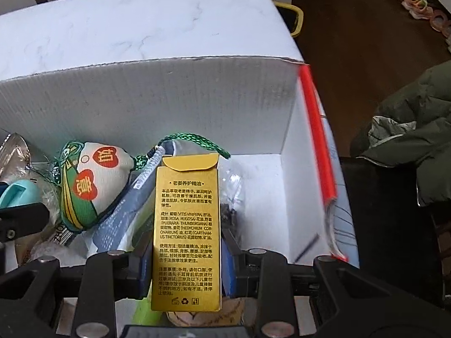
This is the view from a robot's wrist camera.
Prompt: Compared with the box near [255, 106], is the yellow carton near [187, 282] on the right or the left in the picture?
Response: left

Prompt: Would the yellow carton near [187, 282] turn out narrow enough for fingers spreading to 0.5 inches?
Response: No

Prompt: depth check: moving the box near [255, 106] to the yellow carton near [187, 282], does it go closer to the camera or farther from it?
Response: closer

Prompt: Should the yellow carton near [187, 282] go down or up in the frame in order to reach the box near [255, 106]?
Response: up

